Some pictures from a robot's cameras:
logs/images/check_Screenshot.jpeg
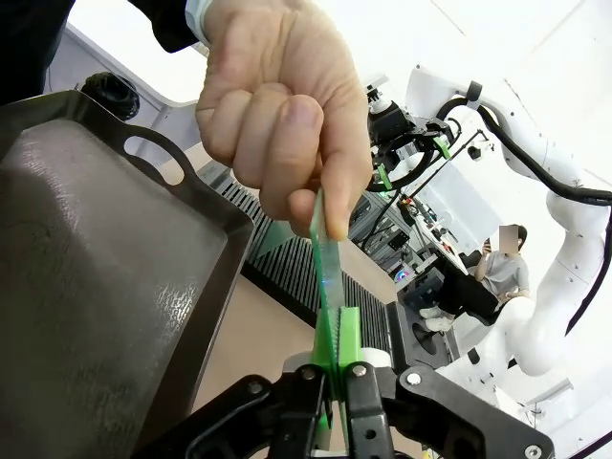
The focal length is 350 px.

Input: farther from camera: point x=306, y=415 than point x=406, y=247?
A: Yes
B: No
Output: B
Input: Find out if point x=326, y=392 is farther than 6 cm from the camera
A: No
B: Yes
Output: B
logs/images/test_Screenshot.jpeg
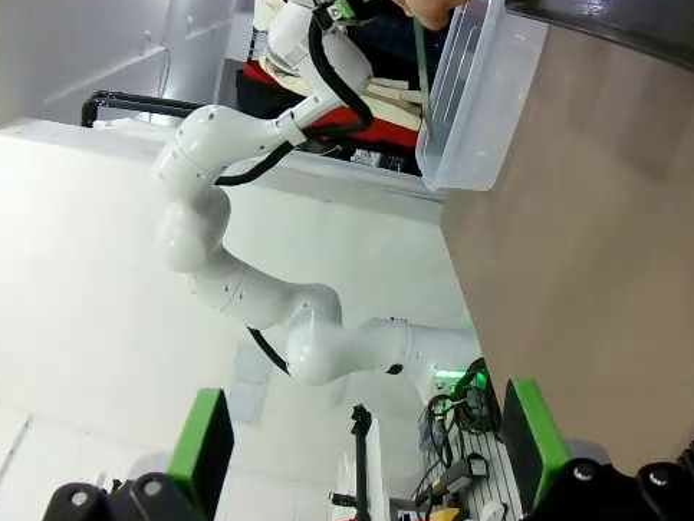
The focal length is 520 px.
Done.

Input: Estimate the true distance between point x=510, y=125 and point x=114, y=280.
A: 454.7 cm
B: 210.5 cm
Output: B
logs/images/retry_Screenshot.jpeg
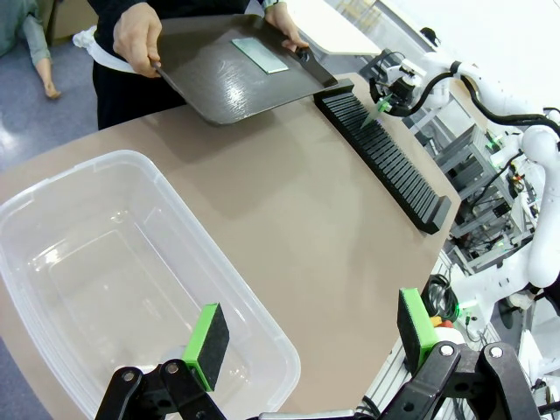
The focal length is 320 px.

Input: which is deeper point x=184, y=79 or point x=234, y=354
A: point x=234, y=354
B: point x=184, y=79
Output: B
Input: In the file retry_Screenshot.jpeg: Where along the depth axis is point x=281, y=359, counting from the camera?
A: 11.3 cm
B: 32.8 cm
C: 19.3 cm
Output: B
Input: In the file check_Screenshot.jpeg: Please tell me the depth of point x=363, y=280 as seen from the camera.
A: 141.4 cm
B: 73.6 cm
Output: B
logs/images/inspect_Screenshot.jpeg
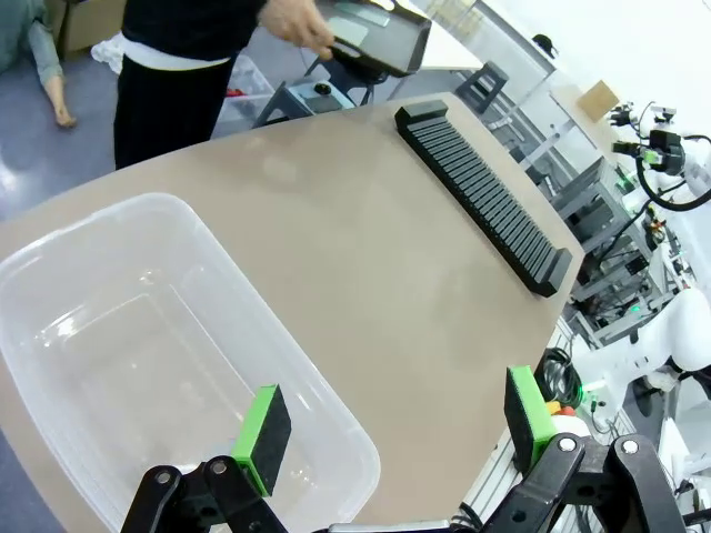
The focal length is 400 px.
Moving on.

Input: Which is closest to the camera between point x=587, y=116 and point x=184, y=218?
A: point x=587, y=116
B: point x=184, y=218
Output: B
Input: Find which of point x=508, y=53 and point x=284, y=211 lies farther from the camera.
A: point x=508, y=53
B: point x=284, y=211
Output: A
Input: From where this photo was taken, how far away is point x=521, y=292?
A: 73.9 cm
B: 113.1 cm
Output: A
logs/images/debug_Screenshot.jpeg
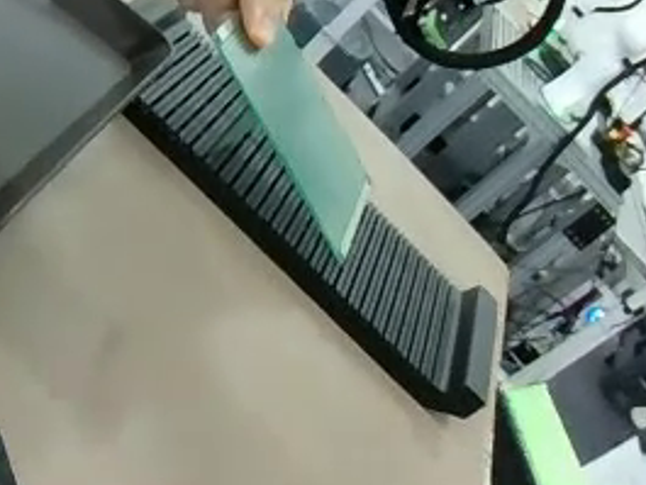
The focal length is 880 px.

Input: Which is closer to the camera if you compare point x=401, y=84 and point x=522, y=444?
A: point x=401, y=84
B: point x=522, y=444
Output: B
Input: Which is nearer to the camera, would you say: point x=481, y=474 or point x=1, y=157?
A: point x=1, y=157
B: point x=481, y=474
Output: A
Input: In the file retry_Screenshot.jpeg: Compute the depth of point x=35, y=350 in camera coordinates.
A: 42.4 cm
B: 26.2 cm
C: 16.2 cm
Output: B
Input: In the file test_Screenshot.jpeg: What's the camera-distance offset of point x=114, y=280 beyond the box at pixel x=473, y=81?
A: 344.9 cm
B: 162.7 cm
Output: B
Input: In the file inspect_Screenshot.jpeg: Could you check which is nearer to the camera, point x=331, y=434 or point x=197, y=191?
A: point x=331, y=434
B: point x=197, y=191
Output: A
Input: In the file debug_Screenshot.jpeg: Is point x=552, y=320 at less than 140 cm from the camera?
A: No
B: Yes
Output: A
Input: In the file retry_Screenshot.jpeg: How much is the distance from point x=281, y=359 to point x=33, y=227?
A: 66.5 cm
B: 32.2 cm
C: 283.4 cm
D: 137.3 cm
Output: B
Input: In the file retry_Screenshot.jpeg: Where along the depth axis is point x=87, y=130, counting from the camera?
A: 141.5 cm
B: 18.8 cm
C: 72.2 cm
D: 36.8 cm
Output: A
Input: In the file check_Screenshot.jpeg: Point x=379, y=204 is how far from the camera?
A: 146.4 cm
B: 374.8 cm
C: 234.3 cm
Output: C
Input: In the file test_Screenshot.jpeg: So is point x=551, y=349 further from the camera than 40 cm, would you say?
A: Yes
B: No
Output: A
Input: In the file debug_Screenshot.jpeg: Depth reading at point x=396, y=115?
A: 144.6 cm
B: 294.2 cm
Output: B
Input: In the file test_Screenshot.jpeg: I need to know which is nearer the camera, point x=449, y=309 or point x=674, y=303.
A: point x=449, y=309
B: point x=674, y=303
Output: B
